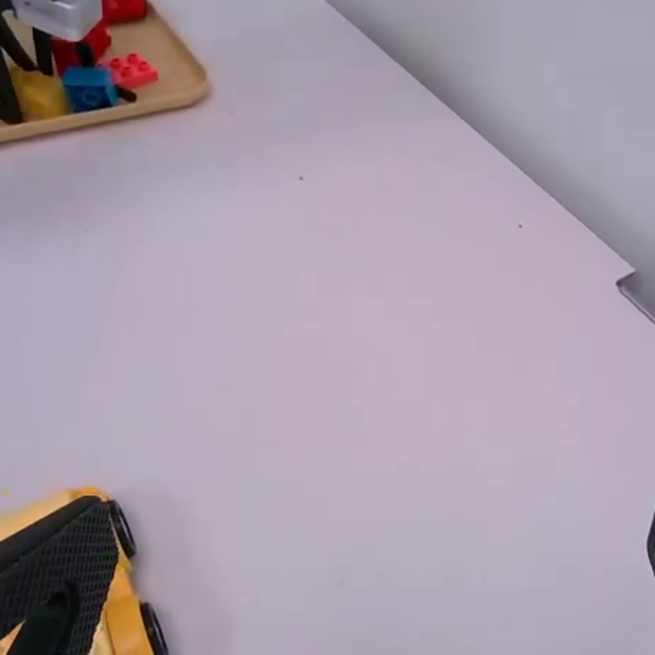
From the fingertips, how far forward (along the gripper axis) is the blue block at (91, 88)? Tell me briefly.
38.3 cm.
From the fingertips, how far forward (along the gripper axis) is the car at (128, 630)? Tell me briefly.
6.5 cm.
In the robot's wrist image, does the tool tip move up or down to aim at the car at (128, 630)? Tell me briefly.
Down, in the image.
Am I supposed to move up or down in my camera frame to point at the blue block at (91, 88)? Tell me briefly.
Should be up.
Please report the left/right offset of the blue block at (91, 88) from the gripper. Tell me briefly.
Estimate: 21.8 cm left.
If you want to line up with the car at (128, 630), is it a left or a right move? Tell me briefly.
From what I can see, left.
